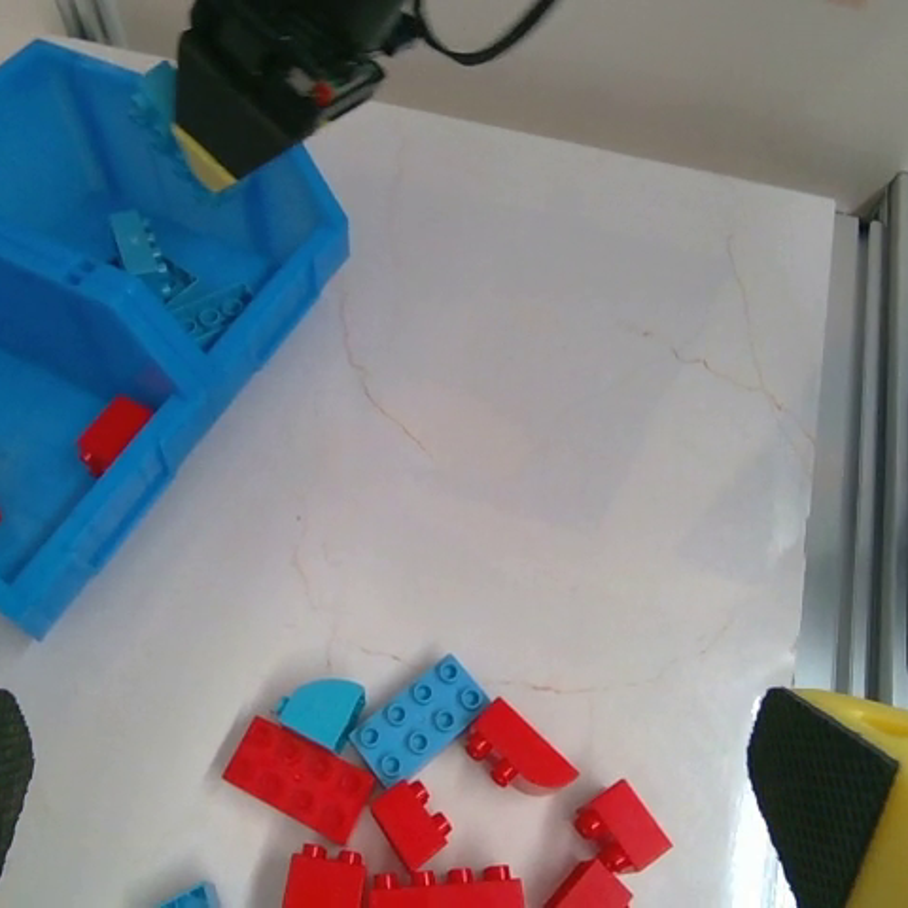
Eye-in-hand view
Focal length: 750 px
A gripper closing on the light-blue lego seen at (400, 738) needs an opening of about 31 mm.
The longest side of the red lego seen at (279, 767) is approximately 63 mm.
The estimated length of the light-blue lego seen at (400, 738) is 63 mm.
